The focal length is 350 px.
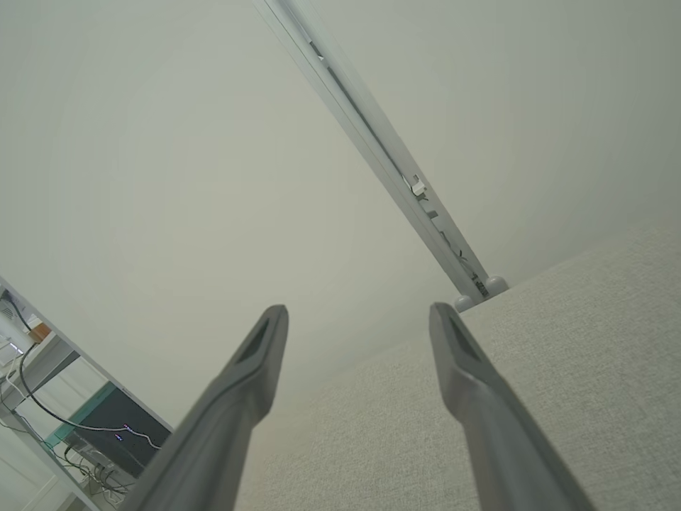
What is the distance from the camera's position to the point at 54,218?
2.769 feet

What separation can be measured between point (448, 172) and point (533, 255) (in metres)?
0.232

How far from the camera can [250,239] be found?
29.96 inches

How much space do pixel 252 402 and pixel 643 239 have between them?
15.88 inches

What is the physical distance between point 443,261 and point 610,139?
1.126 feet

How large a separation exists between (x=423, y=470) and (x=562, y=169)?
0.550 meters

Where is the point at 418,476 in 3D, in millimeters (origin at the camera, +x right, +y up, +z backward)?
(59, -168, -265)

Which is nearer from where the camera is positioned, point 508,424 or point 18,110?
point 508,424

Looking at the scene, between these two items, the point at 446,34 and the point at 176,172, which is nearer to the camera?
the point at 446,34

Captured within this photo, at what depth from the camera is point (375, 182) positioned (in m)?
0.659

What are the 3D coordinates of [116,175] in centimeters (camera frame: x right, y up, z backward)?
(-47.9, 17.1, -76.2)

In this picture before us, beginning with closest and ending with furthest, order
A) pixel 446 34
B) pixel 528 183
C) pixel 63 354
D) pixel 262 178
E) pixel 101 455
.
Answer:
pixel 446 34, pixel 528 183, pixel 262 178, pixel 63 354, pixel 101 455

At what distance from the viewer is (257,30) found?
0.593 m

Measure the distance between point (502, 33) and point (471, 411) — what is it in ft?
2.065

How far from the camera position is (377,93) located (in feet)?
1.984

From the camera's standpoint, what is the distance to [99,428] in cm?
158.5

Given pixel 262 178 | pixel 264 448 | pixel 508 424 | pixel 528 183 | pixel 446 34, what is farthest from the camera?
pixel 262 178

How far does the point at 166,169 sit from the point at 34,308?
640 mm

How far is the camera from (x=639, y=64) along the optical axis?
503 mm

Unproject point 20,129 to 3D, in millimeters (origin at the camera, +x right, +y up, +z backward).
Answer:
(-699, 275, -764)

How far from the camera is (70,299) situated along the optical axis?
94.1 centimetres

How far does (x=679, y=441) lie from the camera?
0.572 ft

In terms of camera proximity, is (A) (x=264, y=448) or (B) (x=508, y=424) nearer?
(B) (x=508, y=424)
